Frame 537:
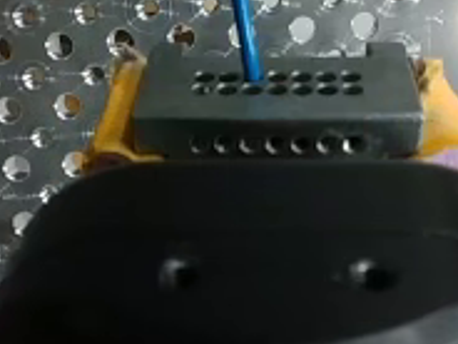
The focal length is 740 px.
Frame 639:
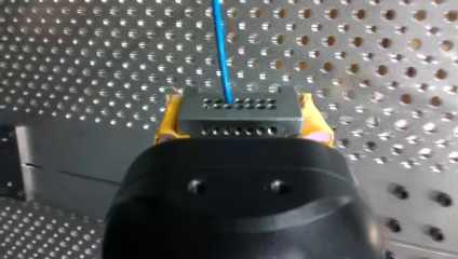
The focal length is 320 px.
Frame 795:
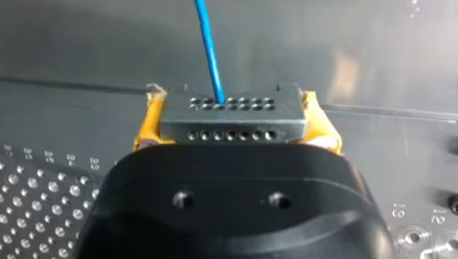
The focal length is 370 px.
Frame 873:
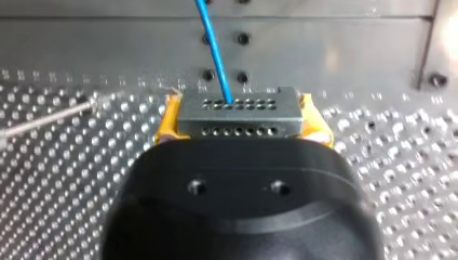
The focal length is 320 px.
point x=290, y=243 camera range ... 2.6 inches.
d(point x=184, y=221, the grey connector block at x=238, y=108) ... 2.6 inches.
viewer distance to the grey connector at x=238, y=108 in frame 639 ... 5.0 inches.
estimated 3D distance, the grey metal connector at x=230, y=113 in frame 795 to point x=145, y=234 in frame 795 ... 2.4 inches.
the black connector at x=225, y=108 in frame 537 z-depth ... 4.8 inches.
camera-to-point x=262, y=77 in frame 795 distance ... 8.3 inches.
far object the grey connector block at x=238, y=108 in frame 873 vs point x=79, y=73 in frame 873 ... Point x=79, y=73 in frame 873.
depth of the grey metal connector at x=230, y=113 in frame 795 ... 4.9 inches.
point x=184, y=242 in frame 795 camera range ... 2.7 inches.
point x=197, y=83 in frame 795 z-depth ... 8.8 inches.
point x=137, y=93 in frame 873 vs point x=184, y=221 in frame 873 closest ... Point x=184, y=221 in frame 873.
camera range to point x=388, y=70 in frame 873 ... 9.3 inches.
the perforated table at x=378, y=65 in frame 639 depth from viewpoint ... 9.7 inches.
